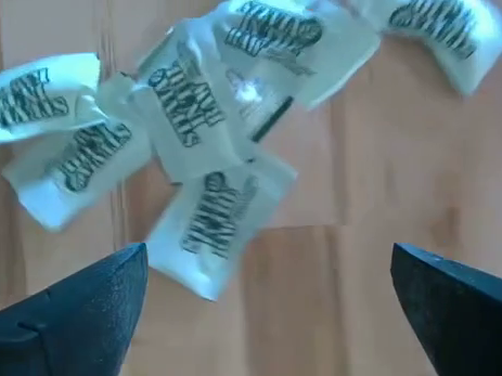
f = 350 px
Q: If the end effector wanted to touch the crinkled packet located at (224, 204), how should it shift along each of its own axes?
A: 1.6 cm left / 0.6 cm up / 2.7 cm forward.
